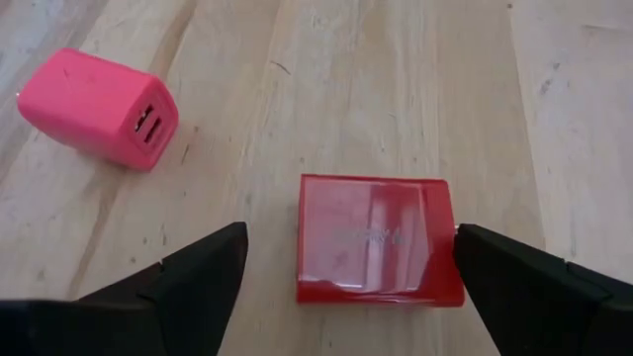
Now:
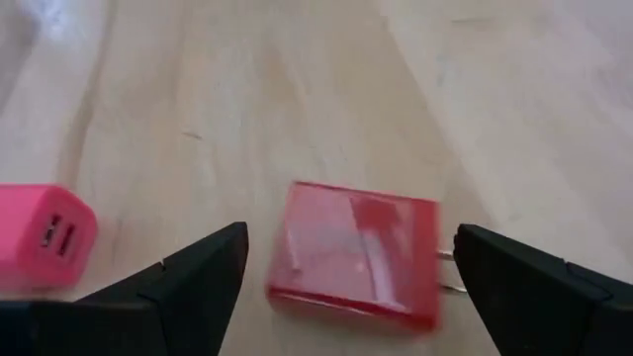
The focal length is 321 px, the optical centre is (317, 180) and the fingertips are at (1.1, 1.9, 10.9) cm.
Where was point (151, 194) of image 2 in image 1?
[229, 112]
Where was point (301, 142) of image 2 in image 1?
[383, 108]
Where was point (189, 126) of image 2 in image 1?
[280, 56]
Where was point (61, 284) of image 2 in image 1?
[140, 168]
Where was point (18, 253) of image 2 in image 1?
[119, 131]
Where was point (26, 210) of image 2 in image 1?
[132, 94]
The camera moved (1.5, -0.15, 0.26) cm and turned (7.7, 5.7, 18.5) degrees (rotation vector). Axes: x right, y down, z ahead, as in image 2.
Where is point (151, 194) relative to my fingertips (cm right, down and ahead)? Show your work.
In image 1: (229, 112)
Lens distortion: small
Without the rotation = (229, 112) rotated by (-7.7, -5.7, -18.5) degrees = (185, 191)
Shift in x = 185 - 151 = 34 px
Pixels from centre = 185 - 317 = -132 px
Depth = (focal length · move right - pixels from centre · move ahead) / shift = (321 · 1.5 - (-132) · 0.26) / 34 = (481.5 - (-34.32)) / 34 = 515.82 / 34 = 15.2 cm
Right of the camera = (x - centre x) · depth / focal length = (151 - 317) · 15.2 / 321 = -7.9 cm
Down from the camera = (y - centre y) · depth / focal length = (194 - 180) · 15.2 / 321 = 0.7 cm
From the fingertips = (right, down, depth) - fingertips = (-7.9, 0.7, 15.2) - (1.1, 1.9, 10.9) = (-9.0, -1.2, 4.3) cm
Between the fingers? no
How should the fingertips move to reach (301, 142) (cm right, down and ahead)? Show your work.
In image 1: (383, 108)
Lens distortion: small
Without the rotation = (383, 108) rotated by (-7.7, -5.7, -18.5) degrees = (331, 141)
Shift in x = 331 - 301 = 30 px
Pixels from centre = 331 - 317 = 14 px
Depth = (focal length · move right - pixels from centre · move ahead) / shift = (321 · 1.5 - 14 · 0.26) / 30 = (481.5 - 3.64) / 30 = 477.86 / 30 = 15.9 cm
Right of the camera = (x - centre x) · depth / focal length = (301 - 317) · 15.9 / 321 = -0.8 cm
Down from the camera = (y - centre y) · depth / focal length = (142 - 180) · 15.9 / 321 = -1.9 cm
From the fingertips = (right, down, depth) - fingertips = (-0.8, -1.9, 15.9) - (1.1, 1.9, 10.9) = (-1.9, -3.8, 5.0) cm
Between the fingers? no
